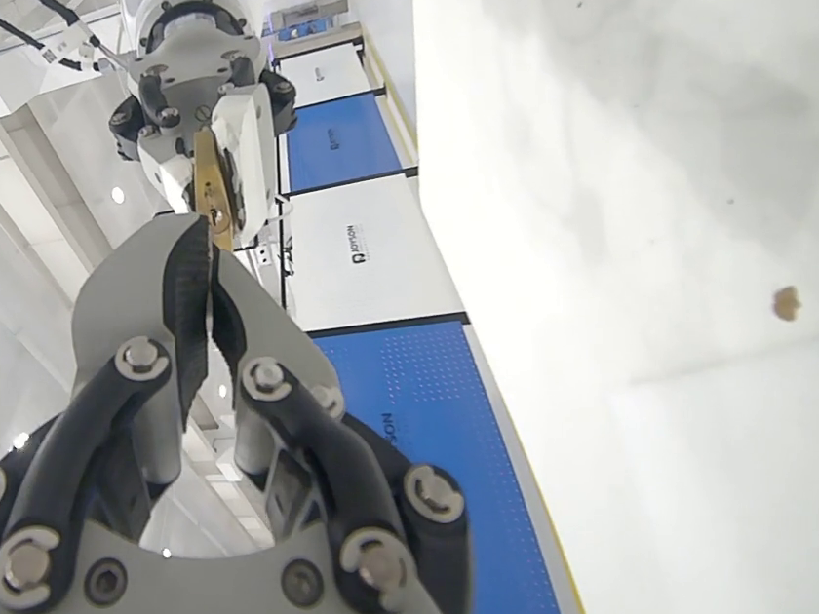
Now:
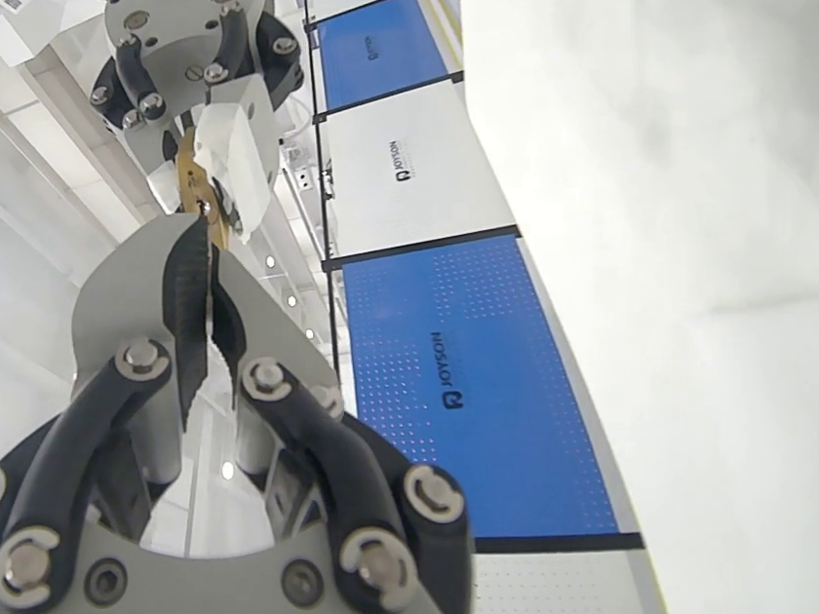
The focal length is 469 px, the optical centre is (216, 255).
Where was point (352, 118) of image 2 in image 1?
[313, 201]
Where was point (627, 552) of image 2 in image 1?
out of view
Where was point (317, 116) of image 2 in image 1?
[280, 196]
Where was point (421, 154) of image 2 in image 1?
[376, 240]
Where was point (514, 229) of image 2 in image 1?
[462, 316]
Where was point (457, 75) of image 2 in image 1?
[411, 170]
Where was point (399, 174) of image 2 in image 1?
[355, 257]
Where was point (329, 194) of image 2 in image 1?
[287, 271]
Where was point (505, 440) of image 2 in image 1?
hidden
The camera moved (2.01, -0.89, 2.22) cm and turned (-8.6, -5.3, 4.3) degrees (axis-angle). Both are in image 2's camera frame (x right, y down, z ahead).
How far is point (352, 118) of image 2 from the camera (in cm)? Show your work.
In image 1: (313, 201)
Lens distortion: small
Corrected for the turn = (313, 201) rotated by (8.6, 5.3, -4.3) degrees = (356, 116)
Disparity in x = 356 - 352 = 4 px, too small to triangulate
Estimated depth ≈ 358.5 cm
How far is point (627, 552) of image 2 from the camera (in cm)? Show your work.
In image 1: out of view, so can't triangulate
Estimated depth ≈ 155.5 cm
